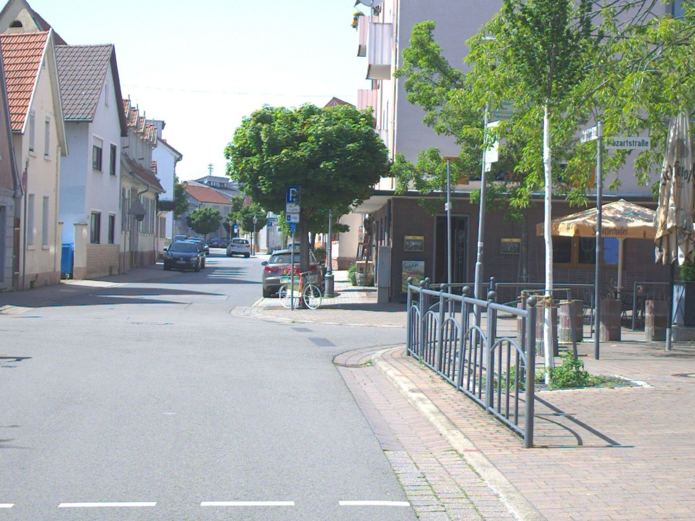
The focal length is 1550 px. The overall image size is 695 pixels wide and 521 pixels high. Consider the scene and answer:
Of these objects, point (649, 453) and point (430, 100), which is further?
point (430, 100)

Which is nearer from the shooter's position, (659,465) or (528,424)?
(659,465)

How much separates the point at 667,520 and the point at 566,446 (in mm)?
2951

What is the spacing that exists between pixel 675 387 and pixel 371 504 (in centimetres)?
696

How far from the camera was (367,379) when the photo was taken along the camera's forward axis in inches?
712

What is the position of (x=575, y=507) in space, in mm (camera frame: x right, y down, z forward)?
(1252, 1346, 8546)

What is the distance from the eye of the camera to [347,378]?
17.4 meters

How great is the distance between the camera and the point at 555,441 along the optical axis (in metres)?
11.2

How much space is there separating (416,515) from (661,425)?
4.33 metres

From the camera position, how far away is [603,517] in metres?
8.30

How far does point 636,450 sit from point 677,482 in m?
1.42

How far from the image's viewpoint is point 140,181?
6905 centimetres

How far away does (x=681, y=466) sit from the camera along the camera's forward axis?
9983mm

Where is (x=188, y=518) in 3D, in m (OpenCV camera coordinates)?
(-0.83, 1.34, 8.09)

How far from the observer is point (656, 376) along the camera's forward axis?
16585 mm

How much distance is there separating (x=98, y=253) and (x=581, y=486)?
48.4 metres

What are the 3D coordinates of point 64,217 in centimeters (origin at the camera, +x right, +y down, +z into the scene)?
(-906, -136, 4954)

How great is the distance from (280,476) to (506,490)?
4.80 ft

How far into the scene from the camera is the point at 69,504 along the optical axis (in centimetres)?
851

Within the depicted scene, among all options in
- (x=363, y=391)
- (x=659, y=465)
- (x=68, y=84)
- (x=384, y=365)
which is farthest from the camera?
(x=68, y=84)

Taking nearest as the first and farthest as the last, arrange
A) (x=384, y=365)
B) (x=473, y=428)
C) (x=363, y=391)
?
(x=473, y=428) < (x=363, y=391) < (x=384, y=365)

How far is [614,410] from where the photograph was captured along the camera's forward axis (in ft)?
43.5

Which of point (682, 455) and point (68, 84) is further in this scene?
point (68, 84)
